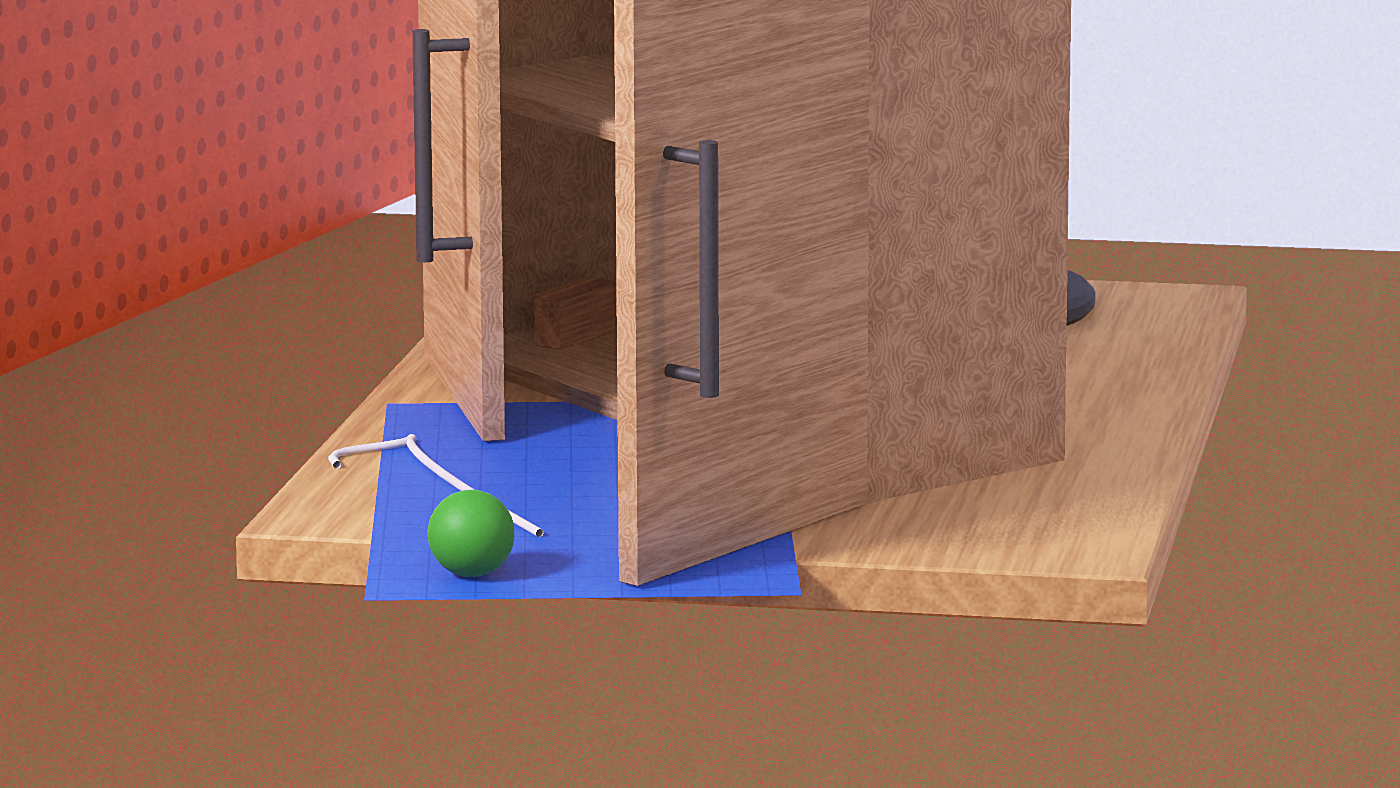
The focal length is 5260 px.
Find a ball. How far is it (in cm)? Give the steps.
Position in the image: (471, 533)
Opposite edges: (471, 489), (471, 576)
Size in the image = 576 - 489 = 87 px
True size ≈ 5.0 cm
Distance = focal length * true size / size in the image = 5260 * 5.0 / 87 = 302.3 cm
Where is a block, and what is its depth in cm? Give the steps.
Position in the image: (574, 313)
Opposite edges: (565, 284), (584, 341)
Size in the image = sqrt((584 - 565)^2 + (341 - 284)^2) = 60 px
True size ≈ 4.1 cm
Distance = focal length * true size / size in the image = 5260 * 4.1 / 60 = 359.4 cm
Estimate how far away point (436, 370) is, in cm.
347.2
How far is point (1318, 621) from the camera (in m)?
5.972
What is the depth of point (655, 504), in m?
3.012
